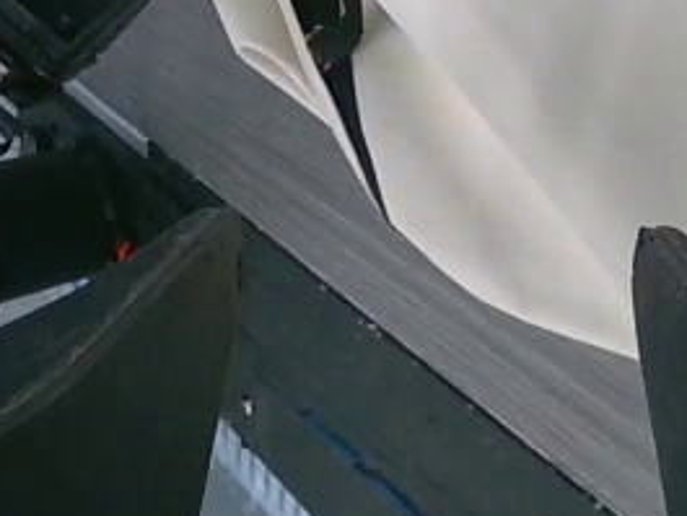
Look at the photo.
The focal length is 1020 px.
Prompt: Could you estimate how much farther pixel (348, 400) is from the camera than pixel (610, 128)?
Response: ~198mm

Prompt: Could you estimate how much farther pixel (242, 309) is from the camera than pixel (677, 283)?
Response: ~307mm

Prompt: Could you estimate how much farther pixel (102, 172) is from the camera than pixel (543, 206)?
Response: ~253mm

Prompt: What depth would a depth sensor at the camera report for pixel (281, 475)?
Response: ~433mm

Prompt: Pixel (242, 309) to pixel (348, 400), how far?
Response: ~69mm

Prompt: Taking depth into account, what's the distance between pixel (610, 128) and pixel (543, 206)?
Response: ~40mm

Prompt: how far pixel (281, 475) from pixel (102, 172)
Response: ~157mm

